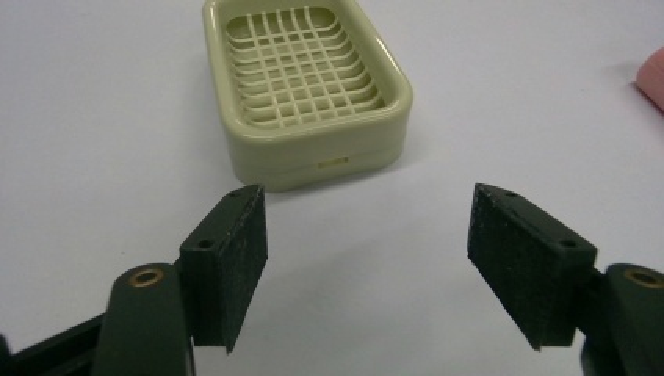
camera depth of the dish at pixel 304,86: 6.8 inches
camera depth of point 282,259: 5.5 inches
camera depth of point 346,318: 5.0 inches
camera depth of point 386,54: 6.5 inches
